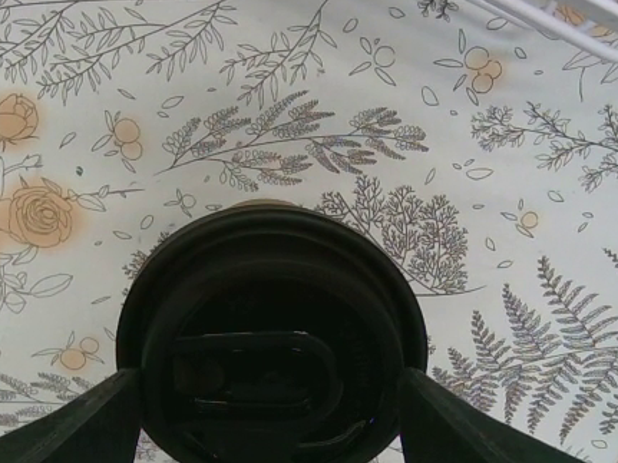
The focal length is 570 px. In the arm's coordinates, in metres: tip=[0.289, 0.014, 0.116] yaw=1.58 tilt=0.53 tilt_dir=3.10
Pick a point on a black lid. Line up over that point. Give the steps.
Black lid: at (271, 327)
Spot straight below the gripper: (268, 374)
Offset right in the image: about 0.001 m
Offset up in the image: about 0.012 m
Image right, in the arm's axes = (cos(yaw), sin(yaw)) = (cos(1.58), sin(1.58)) = (-0.009, 1.000)
Image up, in the arm's axes = (-sin(yaw), cos(yaw)) = (-1.000, -0.009)
Move = offset right * image right + offset up * image up = 0.001 * (-0.009, 1.000) + 0.012 * (-1.000, -0.009) = (-0.012, 0.001) m
Goal = tip + move = (0.289, 0.014) + (-0.012, 0.001) = (0.277, 0.015) m
Length of the move = sqrt((-0.012)^2 + 0.001^2) = 0.012 m
Already lined up (within 0.02 m)? 0.012 < 0.02, so yes
